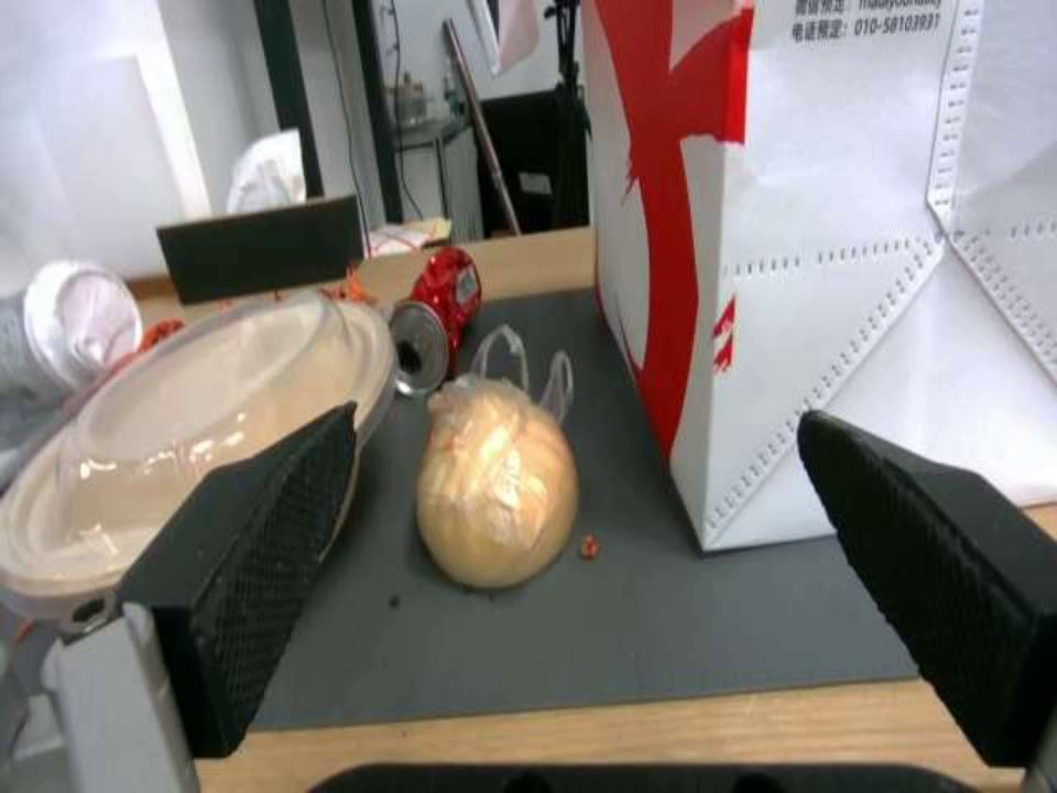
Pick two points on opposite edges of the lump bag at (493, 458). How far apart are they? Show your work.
Physical size ~ 7.0 cm
Edges: (422, 458), (574, 458)
Size in pixels = 574 - 422 = 152 px
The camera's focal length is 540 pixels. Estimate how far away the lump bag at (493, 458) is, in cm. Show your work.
Distance = focal length * physical size / size in pixels = 540 * 7.0 / 152 = 24.9 cm
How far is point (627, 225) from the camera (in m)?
0.29
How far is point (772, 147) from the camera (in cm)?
18.1
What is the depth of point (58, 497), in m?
0.20
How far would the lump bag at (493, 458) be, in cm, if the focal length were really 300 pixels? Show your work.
Distance = focal length * physical size / size in pixels = 300 * 7.0 / 152 = 13.8 cm
